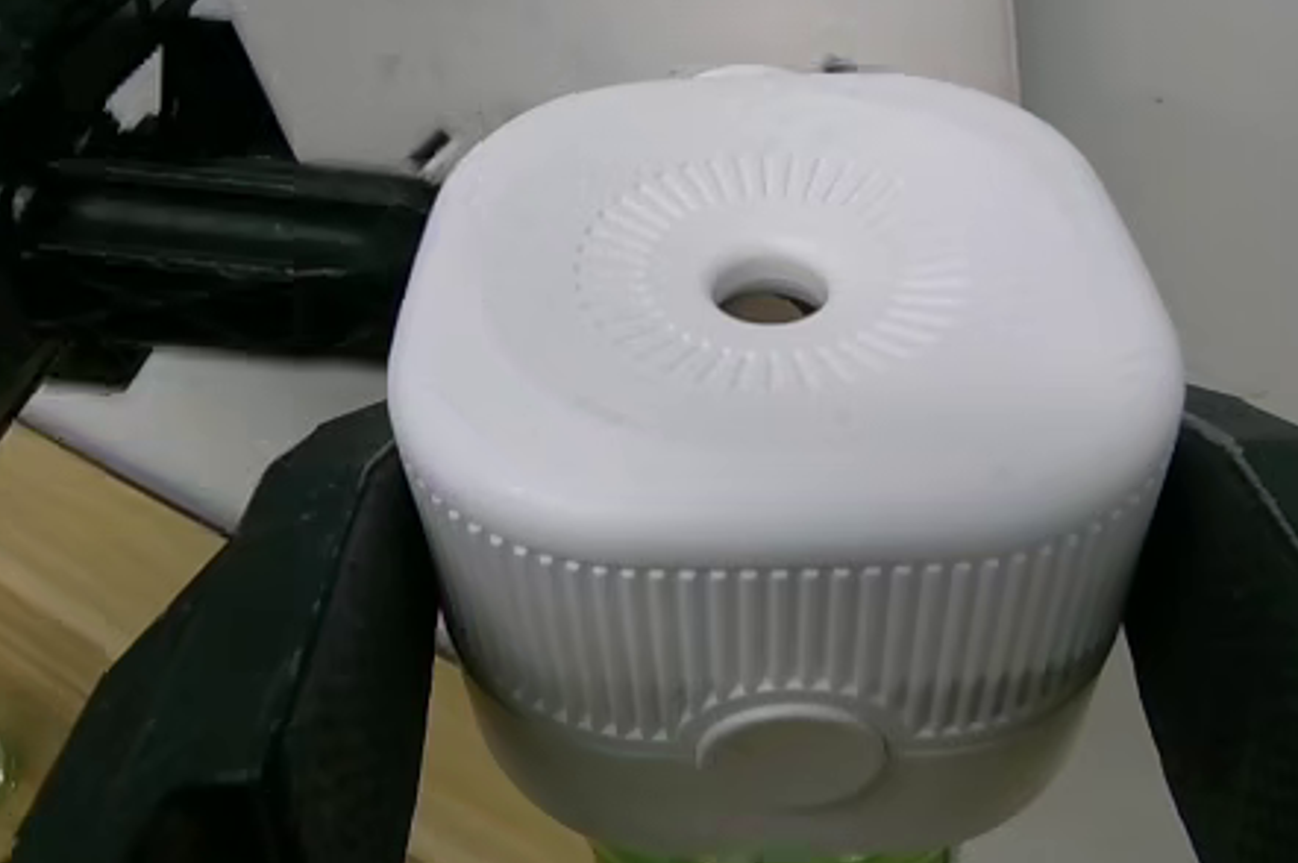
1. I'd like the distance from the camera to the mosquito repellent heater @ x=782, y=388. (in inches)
It's 3.0 in away.
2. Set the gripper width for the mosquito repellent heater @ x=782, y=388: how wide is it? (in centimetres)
5.1 cm wide.
